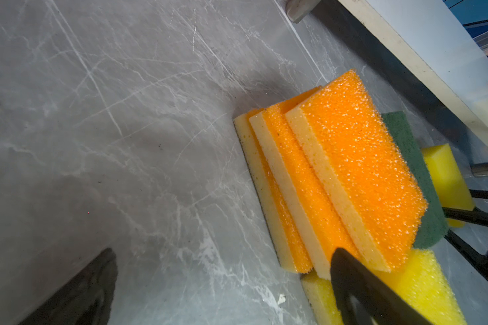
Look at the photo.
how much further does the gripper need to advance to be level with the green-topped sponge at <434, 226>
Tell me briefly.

Looks like 3.0 inches.

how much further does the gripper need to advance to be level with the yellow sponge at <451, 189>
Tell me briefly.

Looks like 6.0 inches.

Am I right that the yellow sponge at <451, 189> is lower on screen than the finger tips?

No.

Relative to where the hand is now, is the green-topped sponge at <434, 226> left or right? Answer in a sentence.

I'm going with right.

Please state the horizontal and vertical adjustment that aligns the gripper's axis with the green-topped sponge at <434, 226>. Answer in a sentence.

Move the gripper 7.3 inches to the right and 2.6 inches down.

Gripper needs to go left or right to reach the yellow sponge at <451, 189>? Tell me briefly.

Right, no doubt.

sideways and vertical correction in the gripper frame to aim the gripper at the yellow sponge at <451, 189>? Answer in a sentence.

The in-plane displacement from the gripper axis to the yellow sponge at <451, 189> amounts to 11.1 inches to the right and 3.6 inches down.

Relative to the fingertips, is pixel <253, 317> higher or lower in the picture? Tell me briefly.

In the picture, pixel <253, 317> appears lower than the fingertips.

